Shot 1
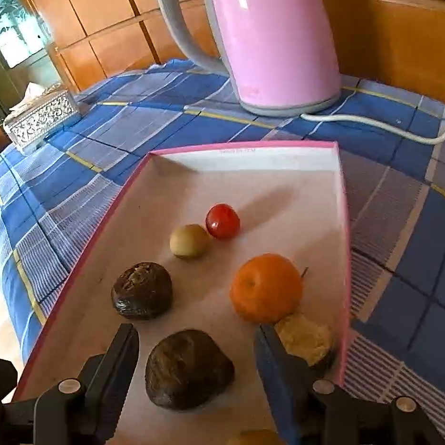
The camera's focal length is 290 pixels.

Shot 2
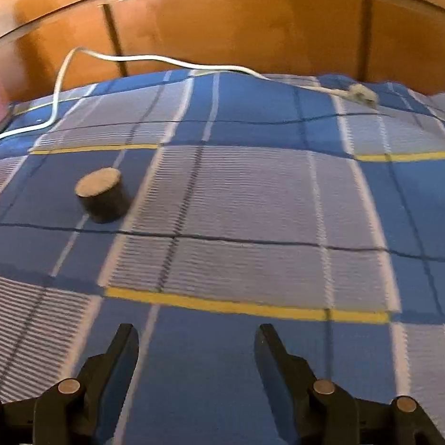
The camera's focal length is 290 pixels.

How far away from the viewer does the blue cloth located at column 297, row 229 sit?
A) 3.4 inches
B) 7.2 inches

B)

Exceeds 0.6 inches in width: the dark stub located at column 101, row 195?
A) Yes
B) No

A)

